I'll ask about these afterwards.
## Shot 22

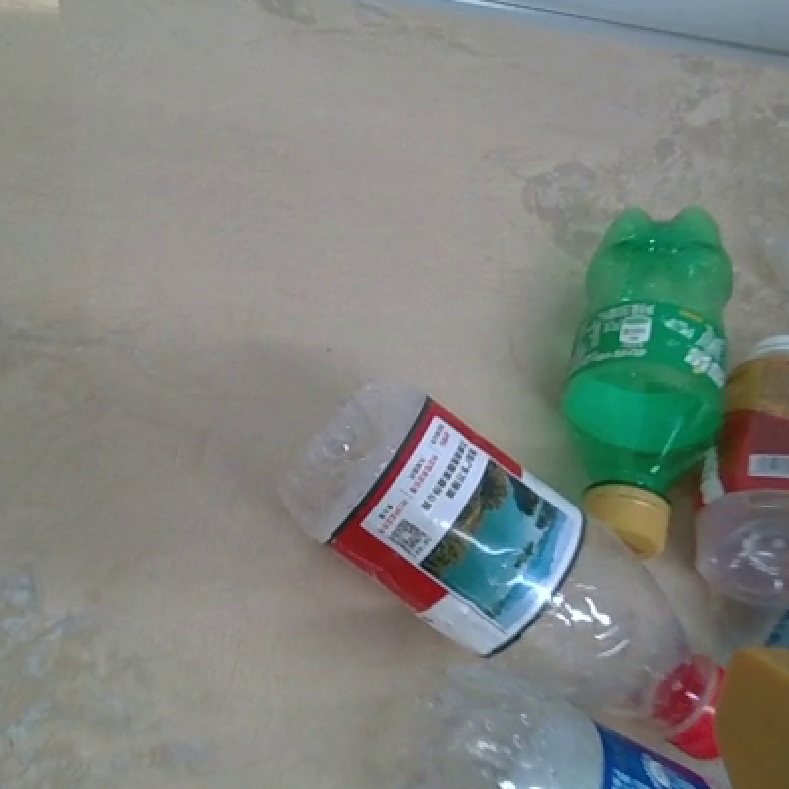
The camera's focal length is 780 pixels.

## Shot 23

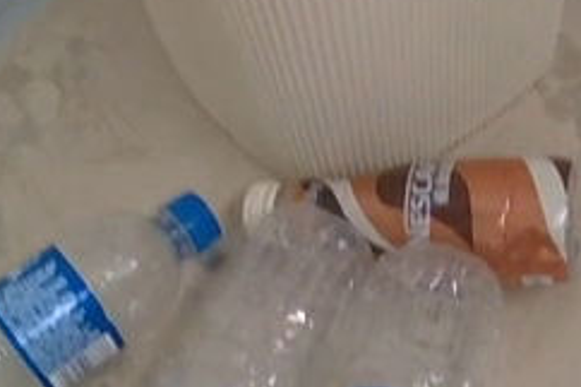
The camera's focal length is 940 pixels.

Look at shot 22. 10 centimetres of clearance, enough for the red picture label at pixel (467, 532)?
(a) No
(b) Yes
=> (b) Yes
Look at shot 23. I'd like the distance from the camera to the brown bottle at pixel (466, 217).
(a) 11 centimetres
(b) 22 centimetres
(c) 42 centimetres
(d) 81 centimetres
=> (c) 42 centimetres
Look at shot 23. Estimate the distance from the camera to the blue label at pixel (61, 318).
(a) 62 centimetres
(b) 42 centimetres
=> (b) 42 centimetres
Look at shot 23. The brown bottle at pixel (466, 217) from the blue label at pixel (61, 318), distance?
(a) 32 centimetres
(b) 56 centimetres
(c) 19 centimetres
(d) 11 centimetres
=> (c) 19 centimetres
